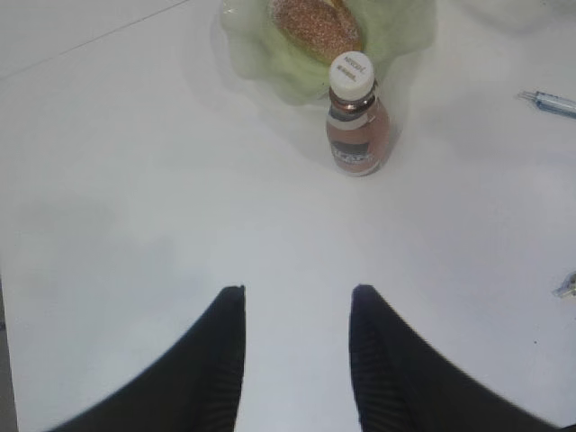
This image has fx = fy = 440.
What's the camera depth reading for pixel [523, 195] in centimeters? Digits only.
42.7
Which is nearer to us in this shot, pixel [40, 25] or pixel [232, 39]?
pixel [232, 39]
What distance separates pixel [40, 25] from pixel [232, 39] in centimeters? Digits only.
31.2
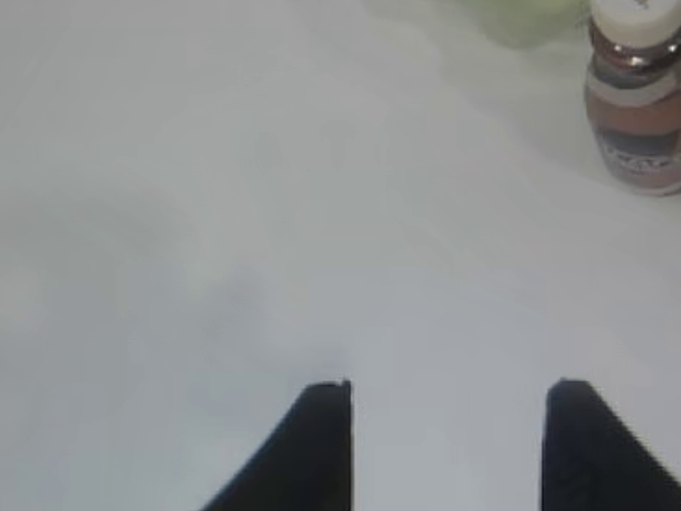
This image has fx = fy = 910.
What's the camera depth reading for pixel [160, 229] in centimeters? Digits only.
53.3
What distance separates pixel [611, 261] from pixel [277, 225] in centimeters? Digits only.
18.1
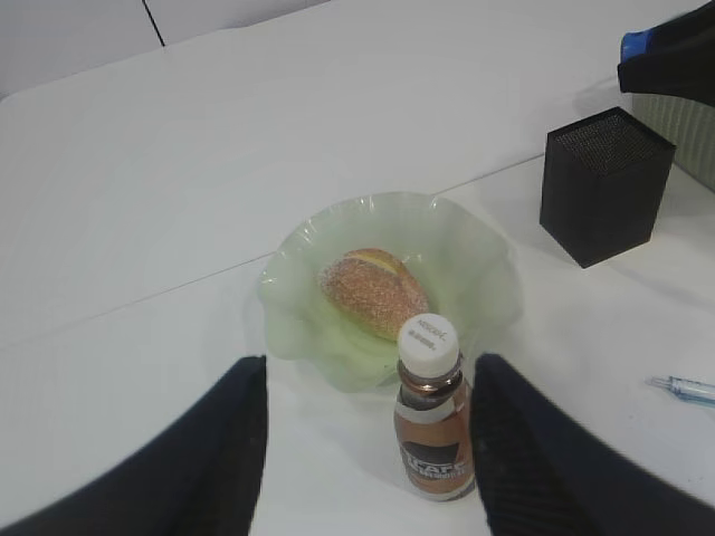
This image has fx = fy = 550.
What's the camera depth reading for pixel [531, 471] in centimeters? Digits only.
8.5
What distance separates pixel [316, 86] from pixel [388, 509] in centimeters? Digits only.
60.2
